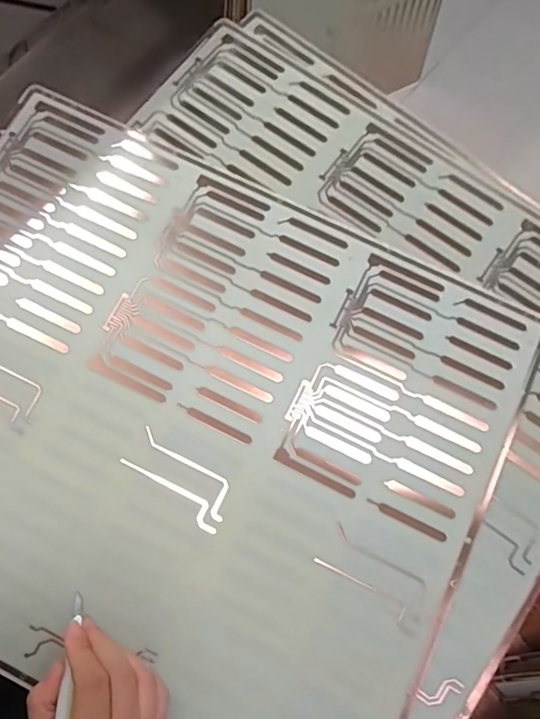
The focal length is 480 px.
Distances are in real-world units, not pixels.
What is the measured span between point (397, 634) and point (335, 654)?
0.046m

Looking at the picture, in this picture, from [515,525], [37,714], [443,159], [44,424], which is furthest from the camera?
[443,159]

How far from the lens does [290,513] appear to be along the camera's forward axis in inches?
13.65

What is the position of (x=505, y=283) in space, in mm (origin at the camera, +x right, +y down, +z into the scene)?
(184, -49, 479)

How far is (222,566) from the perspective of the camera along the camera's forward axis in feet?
1.040

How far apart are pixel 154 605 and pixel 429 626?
0.194m

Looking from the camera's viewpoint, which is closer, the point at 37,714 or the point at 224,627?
the point at 37,714

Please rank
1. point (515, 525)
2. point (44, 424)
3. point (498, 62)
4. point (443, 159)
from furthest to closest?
point (498, 62) > point (443, 159) > point (515, 525) > point (44, 424)

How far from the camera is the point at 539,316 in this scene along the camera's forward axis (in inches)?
18.58

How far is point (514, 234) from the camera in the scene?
1.644 feet

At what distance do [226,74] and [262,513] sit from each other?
40.0 centimetres

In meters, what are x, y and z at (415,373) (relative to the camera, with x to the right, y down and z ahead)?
(0.107, 0.021, 0.419)

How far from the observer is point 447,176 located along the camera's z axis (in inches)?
20.28

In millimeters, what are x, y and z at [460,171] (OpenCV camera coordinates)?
(153, -149, 521)

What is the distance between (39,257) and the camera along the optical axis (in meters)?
0.387

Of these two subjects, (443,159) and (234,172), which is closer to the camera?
(234,172)

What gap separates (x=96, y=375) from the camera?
0.355m

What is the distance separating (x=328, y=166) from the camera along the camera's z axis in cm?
49.2

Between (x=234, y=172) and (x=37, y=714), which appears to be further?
(x=234, y=172)

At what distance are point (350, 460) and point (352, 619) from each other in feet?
0.381

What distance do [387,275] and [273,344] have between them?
0.379 ft

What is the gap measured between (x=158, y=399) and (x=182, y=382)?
23 mm

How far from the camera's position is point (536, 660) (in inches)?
19.18
